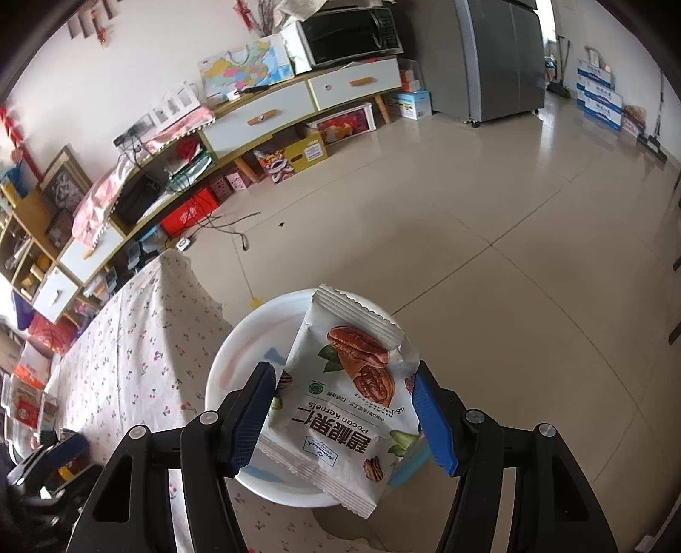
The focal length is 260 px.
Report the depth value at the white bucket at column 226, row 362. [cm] 23.3 cm.
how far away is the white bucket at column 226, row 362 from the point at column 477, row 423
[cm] 22.7 cm.
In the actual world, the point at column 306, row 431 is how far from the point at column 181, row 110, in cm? 130.9 cm.
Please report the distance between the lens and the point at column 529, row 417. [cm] 36.4 cm.
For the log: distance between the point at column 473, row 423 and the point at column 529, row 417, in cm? 46.5 cm.
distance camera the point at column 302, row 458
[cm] 12.0 cm.
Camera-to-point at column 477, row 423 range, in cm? 6.9 cm.
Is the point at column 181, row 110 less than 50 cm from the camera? No.
